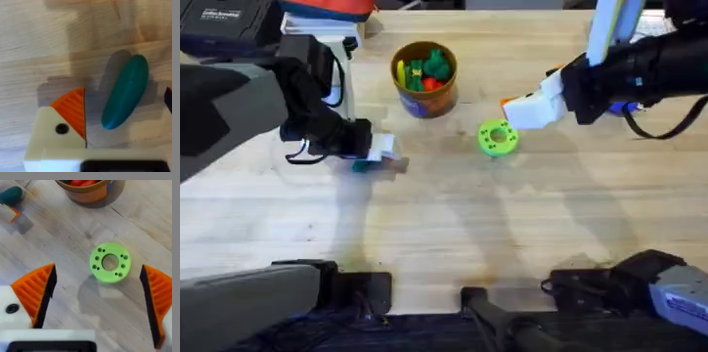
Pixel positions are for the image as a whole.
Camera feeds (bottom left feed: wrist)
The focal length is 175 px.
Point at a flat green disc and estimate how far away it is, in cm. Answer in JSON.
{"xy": [110, 262], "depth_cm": 38.8}
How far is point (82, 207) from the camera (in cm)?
41.3
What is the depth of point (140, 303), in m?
0.38
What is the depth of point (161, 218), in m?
0.39
